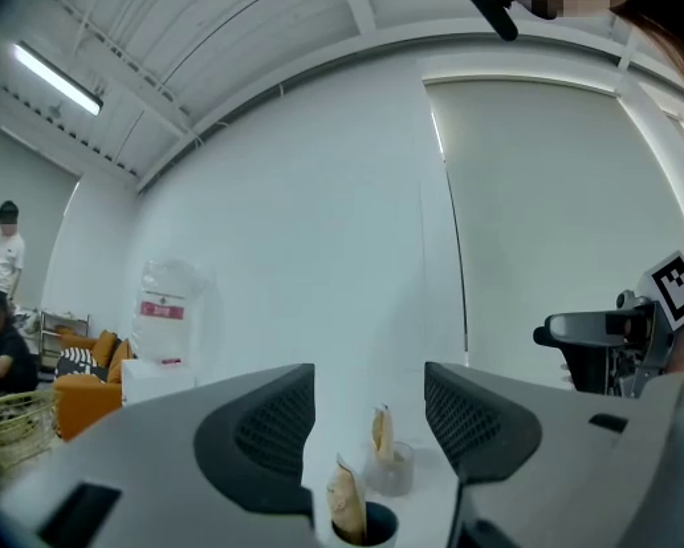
Input: Tell me which of the spot at pixel (350,335) and the spot at pixel (321,125) is more distant from the lens. Reply in plain English.
Output: I'd go with the spot at pixel (321,125).
Input: what depth is the spot at pixel (191,283) at
Round it. Reply in plain English.
Output: Estimated at 38 inches.
Input: depth from camera for the spot at pixel (318,240)
Round it. Reply in plain English.
Output: That's 29 inches.
Input: From this vantage point, how far off is the spot at pixel (301,256)? Round it. Reply in plain English.
Output: 30 inches, roughly.
Input: Could you estimate how far the spot at pixel (402,195) is from the camera? Round it. Reply in plain English.
Output: 25 inches, roughly.
